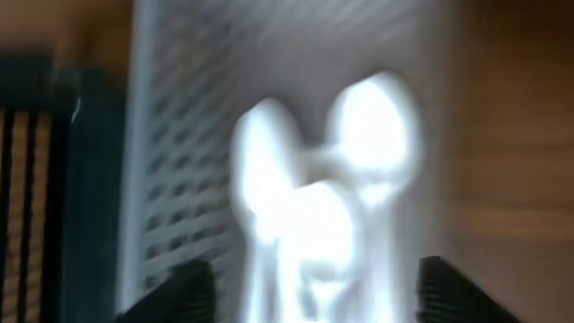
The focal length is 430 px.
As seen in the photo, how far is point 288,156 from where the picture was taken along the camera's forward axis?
0.254m

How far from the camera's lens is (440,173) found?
0.749 ft

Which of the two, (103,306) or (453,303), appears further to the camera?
(103,306)

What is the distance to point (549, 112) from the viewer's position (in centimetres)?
20.9

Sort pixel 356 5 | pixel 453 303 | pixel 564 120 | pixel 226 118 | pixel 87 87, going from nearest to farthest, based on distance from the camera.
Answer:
pixel 453 303 → pixel 564 120 → pixel 356 5 → pixel 226 118 → pixel 87 87

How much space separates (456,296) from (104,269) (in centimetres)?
27.2

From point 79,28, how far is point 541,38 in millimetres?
298

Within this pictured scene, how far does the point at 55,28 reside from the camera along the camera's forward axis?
31.3 centimetres

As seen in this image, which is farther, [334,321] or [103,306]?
[103,306]

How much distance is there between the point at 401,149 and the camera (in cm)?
22.8

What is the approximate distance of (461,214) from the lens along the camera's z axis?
8.88 inches

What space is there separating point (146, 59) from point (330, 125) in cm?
10.5

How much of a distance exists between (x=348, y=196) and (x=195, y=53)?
0.118 meters

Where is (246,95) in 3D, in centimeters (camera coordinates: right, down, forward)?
(-2.5, -4.1, 26.3)

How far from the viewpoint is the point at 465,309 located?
68 mm

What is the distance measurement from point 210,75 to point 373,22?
10.0 cm

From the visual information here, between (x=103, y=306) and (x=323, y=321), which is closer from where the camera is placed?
(x=323, y=321)

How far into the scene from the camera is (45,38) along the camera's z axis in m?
0.316

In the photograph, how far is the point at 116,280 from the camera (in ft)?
0.956

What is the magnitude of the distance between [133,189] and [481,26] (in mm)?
197

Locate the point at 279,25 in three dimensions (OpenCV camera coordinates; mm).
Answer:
(-5, -83, 255)

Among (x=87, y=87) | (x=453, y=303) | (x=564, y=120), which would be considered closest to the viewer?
(x=453, y=303)

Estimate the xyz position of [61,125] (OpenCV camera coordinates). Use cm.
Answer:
(-15.2, -2.5, 29.3)
